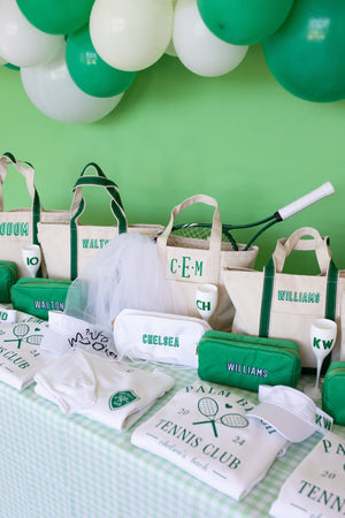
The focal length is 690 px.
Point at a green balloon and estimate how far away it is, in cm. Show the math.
Location: (93, 68)
Endpoints: (67, 42), (121, 92)
Span in pixels = sqrt((121 - 67)^2 + (92 - 42)^2) = 74 px
Real span: about 20.9 cm
Depth = focal length * real span / span in pixels = 690 * 20.9 / 74 = 194.9 cm
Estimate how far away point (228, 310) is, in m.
1.964
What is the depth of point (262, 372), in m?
1.703
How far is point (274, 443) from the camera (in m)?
1.518
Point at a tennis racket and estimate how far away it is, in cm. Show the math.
Location: (263, 222)
Endpoints: (175, 235), (334, 191)
Span in pixels = sqrt((334 - 175)^2 + (235 - 191)^2) = 165 px
Real span: about 44.5 cm
Depth = focal length * real span / span in pixels = 690 * 44.5 / 165 = 186.1 cm
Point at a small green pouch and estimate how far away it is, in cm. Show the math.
Location: (247, 360)
Endpoints: (198, 355), (300, 366)
Span in pixels = sqrt((300 - 198)^2 + (366 - 355)^2) = 103 px
Real span: about 25.6 cm
Depth = focal length * real span / span in pixels = 690 * 25.6 / 103 = 171.5 cm
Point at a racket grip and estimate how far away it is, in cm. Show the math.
Location: (305, 202)
Endpoints: (276, 218), (332, 187)
Span in pixels = sqrt((332 - 276)^2 + (218 - 187)^2) = 64 px
Real span: about 17.1 cm
Depth = focal length * real span / span in pixels = 690 * 17.1 / 64 = 184.4 cm
